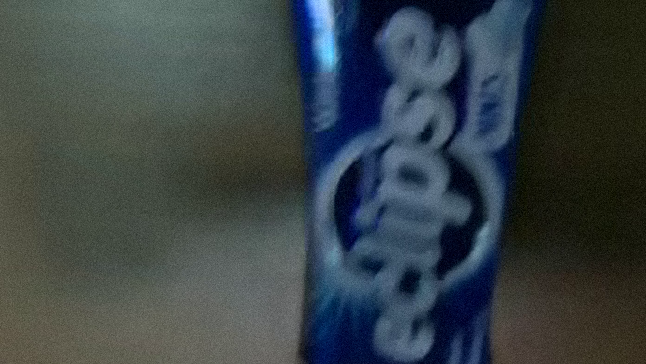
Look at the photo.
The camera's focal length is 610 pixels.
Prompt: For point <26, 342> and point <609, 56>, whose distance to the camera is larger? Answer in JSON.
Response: {"value": "point <26, 342>"}

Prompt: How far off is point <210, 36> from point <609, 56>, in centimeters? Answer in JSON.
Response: {"value_cm": 7}

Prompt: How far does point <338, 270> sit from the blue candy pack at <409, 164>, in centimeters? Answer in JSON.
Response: {"value_cm": 2}

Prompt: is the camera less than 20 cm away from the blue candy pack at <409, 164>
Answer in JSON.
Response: {"value": true}

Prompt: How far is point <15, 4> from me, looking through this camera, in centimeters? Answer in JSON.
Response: {"value_cm": 12}

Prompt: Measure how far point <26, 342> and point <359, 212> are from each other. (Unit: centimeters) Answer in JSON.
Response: {"value_cm": 9}

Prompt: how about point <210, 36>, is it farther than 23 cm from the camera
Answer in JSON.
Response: {"value": false}

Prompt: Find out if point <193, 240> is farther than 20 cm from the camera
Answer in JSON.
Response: {"value": false}

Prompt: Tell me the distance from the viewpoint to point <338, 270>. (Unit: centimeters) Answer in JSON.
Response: {"value_cm": 10}

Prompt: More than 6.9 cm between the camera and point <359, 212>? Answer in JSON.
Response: {"value": true}

